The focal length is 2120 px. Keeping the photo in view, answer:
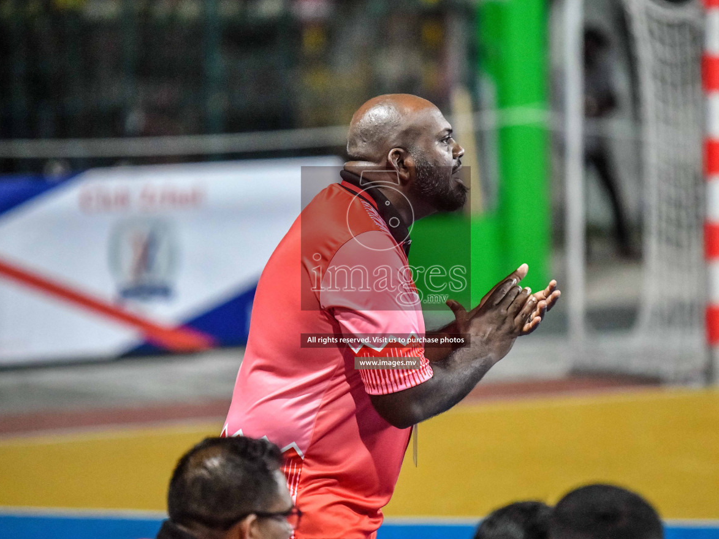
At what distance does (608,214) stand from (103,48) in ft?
31.7

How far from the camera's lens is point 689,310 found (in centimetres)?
1992

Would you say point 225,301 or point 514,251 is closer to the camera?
point 225,301

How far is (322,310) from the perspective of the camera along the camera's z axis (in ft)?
16.4

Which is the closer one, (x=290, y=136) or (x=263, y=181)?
(x=263, y=181)

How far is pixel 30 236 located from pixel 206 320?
1781 millimetres

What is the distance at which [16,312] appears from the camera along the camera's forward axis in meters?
18.7

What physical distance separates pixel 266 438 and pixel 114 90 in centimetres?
2263

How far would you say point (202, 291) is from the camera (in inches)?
762

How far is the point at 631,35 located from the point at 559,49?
144 centimetres

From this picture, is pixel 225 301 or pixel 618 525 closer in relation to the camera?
pixel 618 525

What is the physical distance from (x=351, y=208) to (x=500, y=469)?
26.0 ft

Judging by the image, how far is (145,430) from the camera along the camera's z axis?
15.6 meters

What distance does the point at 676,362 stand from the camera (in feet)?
61.6

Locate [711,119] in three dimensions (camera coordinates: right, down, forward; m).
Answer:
(2.74, -1.17, 16.51)

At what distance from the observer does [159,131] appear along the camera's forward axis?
27.2m

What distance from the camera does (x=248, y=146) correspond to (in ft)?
84.9

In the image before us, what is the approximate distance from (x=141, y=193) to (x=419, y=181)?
14.3m

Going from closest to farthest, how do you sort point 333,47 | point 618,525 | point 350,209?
point 618,525 < point 350,209 < point 333,47

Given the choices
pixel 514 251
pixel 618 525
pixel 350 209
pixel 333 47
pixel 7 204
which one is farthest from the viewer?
pixel 333 47

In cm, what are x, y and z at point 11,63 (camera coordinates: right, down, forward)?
(-435, -258, 2663)

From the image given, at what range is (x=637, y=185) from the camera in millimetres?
32980

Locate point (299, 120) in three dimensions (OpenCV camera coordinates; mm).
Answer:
(-788, -1950, 27869)
